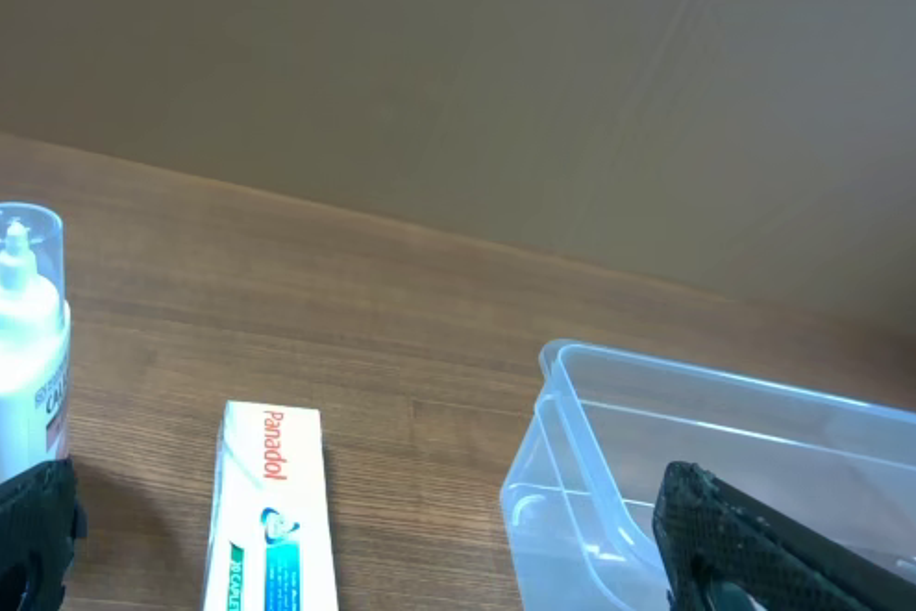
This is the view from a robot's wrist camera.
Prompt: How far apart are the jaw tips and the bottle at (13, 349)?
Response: 157 millimeters.

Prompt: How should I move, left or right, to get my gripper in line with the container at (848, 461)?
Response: Right.

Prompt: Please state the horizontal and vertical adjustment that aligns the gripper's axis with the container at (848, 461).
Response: Right by 268 millimeters / down by 167 millimeters.

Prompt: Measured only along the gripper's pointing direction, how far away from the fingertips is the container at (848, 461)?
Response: 185 millimeters.

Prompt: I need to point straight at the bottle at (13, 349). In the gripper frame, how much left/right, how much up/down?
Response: Left by 119 millimeters / down by 36 millimeters.

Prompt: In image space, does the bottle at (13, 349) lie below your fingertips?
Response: No.

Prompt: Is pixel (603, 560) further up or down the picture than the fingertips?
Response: Down.

